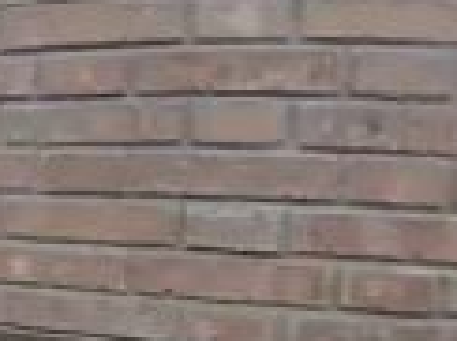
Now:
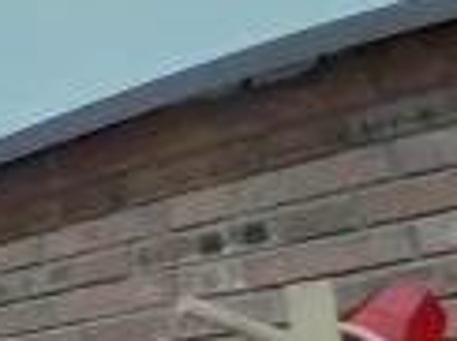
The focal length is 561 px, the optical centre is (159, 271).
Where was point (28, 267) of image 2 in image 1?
out of view
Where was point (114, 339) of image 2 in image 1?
out of view
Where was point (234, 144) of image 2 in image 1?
out of view
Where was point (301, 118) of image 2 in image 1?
out of view
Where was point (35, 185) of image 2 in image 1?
out of view
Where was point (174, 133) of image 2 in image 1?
out of view
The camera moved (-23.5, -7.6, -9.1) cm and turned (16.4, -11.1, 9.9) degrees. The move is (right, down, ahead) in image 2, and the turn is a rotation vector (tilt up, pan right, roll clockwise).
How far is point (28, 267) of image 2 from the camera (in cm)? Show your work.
Match in image 1: out of view, so can't triangulate
Depth by eye ≈ 103.4 cm
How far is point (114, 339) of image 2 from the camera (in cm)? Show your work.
Match in image 1: out of view, so can't triangulate
Depth by eye ≈ 95.0 cm
